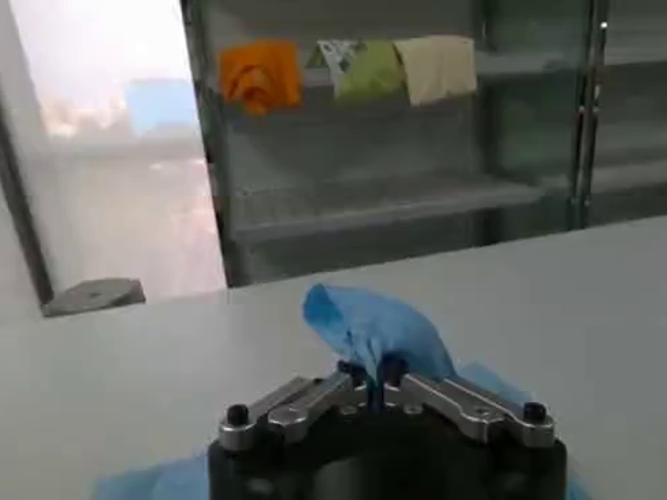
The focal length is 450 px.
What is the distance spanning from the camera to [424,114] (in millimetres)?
1528

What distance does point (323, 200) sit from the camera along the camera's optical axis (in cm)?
134.3

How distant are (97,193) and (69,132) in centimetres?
21.5

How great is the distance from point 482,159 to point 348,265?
61.9 cm

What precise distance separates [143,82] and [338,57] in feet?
2.558

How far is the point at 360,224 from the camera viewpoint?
1.191m

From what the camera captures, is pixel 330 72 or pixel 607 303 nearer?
pixel 607 303

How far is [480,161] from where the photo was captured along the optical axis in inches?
63.47

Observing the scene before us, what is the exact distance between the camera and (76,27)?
1.428 meters

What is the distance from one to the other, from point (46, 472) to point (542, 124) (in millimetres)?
1411

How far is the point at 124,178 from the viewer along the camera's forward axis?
5.196ft

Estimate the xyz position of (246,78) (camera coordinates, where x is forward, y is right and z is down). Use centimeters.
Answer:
(102.7, -19.7, -39.0)

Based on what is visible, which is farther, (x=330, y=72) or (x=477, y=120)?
(x=477, y=120)

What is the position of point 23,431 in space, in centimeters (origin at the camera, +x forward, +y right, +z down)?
(37.2, -25.6, 15.0)

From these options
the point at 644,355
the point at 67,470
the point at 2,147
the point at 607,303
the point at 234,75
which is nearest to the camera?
the point at 67,470

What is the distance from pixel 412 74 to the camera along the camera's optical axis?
1117 millimetres

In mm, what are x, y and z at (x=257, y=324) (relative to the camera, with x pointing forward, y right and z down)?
(517, -87, 85)

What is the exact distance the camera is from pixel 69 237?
162.1 centimetres

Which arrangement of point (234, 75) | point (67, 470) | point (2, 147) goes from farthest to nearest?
point (2, 147), point (234, 75), point (67, 470)

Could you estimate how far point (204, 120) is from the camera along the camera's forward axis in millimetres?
958

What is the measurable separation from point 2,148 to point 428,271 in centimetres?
154.0

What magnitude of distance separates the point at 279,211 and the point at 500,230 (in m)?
0.845

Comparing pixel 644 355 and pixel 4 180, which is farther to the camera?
pixel 4 180
